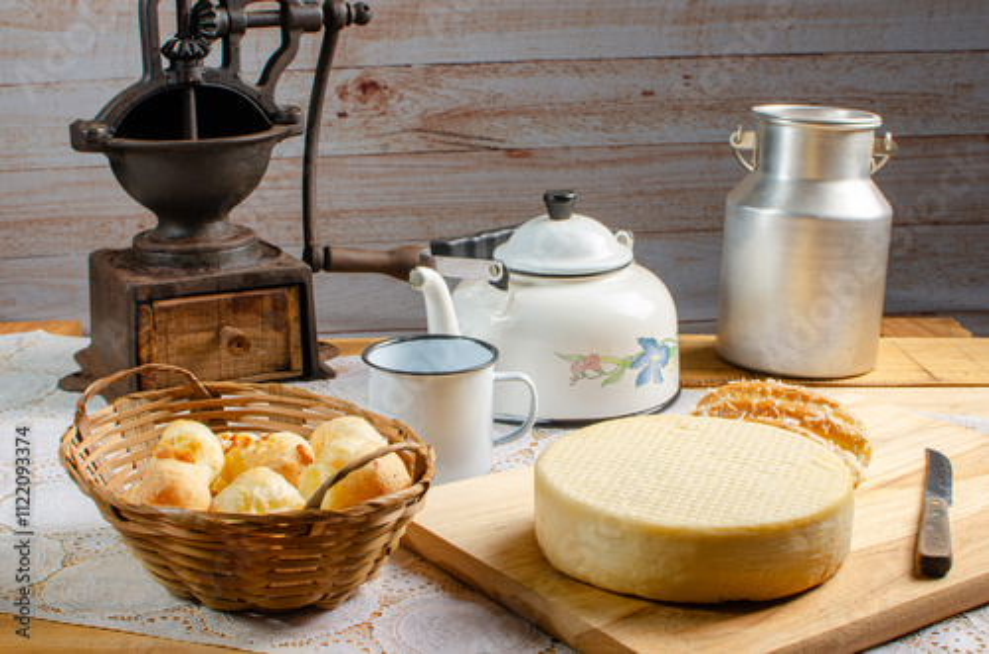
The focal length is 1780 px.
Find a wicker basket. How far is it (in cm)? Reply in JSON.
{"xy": [238, 538], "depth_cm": 99.0}
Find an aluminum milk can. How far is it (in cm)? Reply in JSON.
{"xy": [806, 244], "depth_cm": 141.3}
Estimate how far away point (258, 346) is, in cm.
141.2
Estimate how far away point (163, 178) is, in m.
1.353
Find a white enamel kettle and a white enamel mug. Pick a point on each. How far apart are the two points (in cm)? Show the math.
White enamel kettle: pixel (568, 319), depth ≈ 130.0 cm
White enamel mug: pixel (444, 398), depth ≈ 119.4 cm
Offset across the image ≈ 10.3 cm
Depth offset = 130.0 - 119.4 = 10.6 cm
Distance = √(offset across the image² + depth offset²) = √(10.3² + 10.6²) = 14.8 cm
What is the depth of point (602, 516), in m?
1.035
